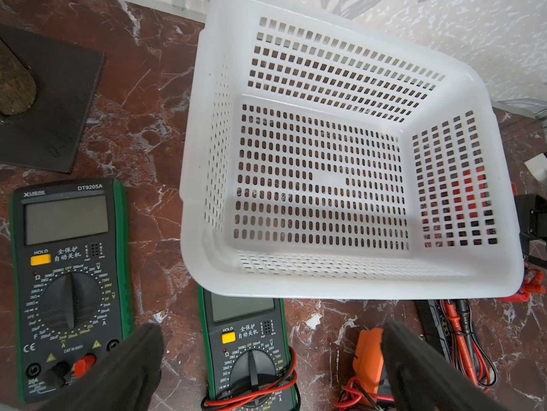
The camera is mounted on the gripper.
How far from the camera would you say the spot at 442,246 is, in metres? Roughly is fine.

Somewhere near 0.32 metres.

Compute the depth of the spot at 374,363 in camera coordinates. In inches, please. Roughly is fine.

I'd say 9 inches.

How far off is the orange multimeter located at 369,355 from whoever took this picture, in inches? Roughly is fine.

Roughly 10 inches.

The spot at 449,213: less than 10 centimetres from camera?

No

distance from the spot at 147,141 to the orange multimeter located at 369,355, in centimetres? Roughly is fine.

approx 33 centimetres

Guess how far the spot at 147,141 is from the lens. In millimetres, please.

About 267 millimetres.

